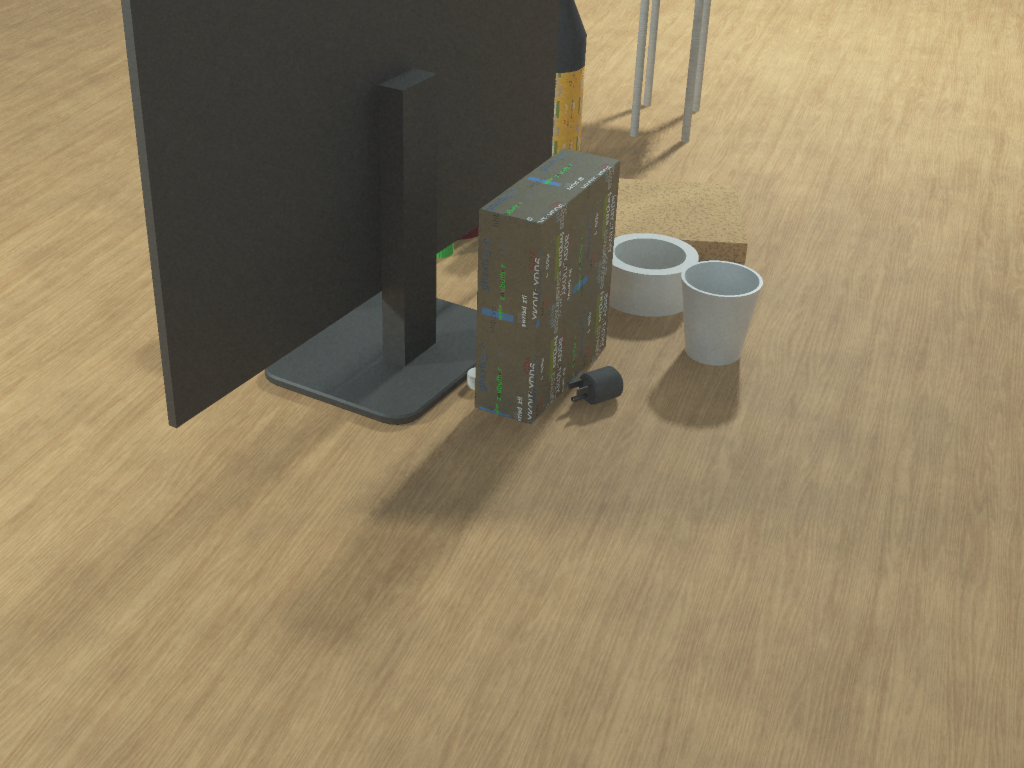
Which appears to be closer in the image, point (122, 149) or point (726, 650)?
point (726, 650)

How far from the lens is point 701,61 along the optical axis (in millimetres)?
1926

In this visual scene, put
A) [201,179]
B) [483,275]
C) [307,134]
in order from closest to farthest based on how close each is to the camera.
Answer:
[201,179]
[307,134]
[483,275]

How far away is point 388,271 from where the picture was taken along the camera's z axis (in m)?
1.252

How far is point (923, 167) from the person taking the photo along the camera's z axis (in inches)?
71.12

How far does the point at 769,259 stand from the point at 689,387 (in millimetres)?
313

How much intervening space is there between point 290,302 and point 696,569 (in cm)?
40.1

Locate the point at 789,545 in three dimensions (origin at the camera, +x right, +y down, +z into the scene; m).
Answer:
(0.222, 0.129, 1.091)

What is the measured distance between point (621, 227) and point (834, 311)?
0.861 feet

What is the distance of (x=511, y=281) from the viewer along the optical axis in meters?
1.170

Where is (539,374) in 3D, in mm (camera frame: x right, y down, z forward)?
(24, -8, 1217)

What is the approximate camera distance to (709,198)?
1.632 meters

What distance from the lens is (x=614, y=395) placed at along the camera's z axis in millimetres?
1262

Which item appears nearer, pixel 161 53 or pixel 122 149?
pixel 161 53

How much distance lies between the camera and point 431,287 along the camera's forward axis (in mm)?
1296

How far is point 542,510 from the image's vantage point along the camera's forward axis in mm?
1120

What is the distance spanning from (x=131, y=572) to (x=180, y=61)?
38.1 cm
